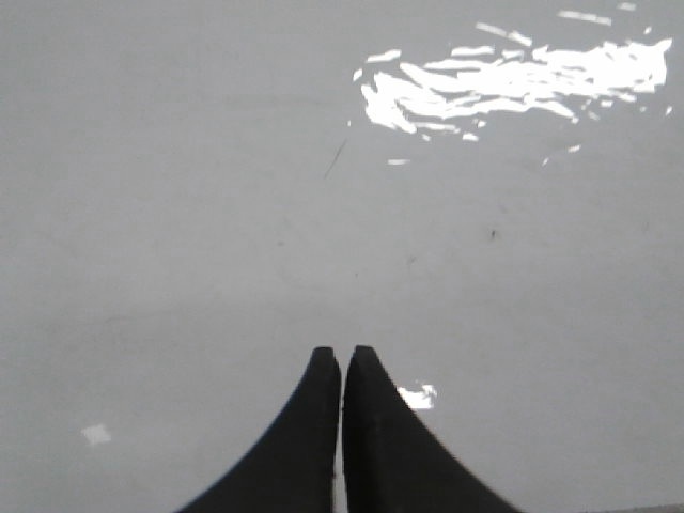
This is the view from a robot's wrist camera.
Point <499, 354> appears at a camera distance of 0.185 meters.
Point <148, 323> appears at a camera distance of 0.190 meters.
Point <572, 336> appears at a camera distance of 0.186 meters.
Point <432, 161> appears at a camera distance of 0.200 meters.
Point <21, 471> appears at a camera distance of 0.178 meters.
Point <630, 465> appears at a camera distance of 0.177 meters.
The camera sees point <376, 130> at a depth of 0.203 meters.
